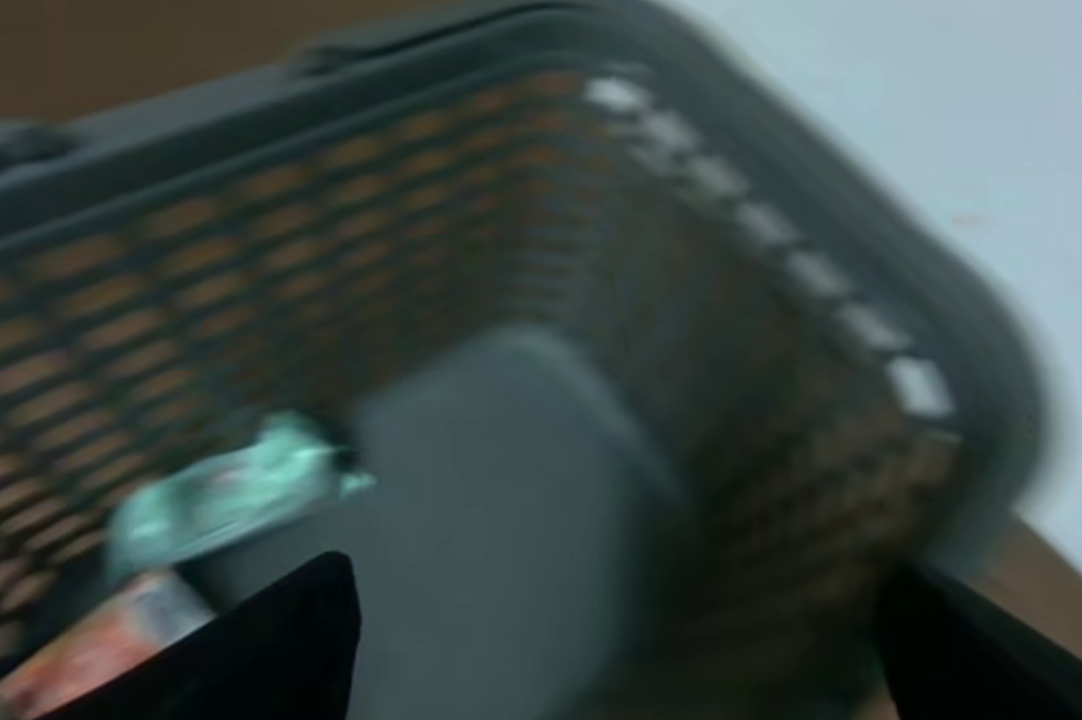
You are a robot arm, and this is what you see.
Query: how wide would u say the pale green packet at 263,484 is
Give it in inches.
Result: 1.9
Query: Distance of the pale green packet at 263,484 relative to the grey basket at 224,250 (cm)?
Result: 14.6
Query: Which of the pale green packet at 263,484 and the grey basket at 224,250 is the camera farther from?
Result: pale green packet
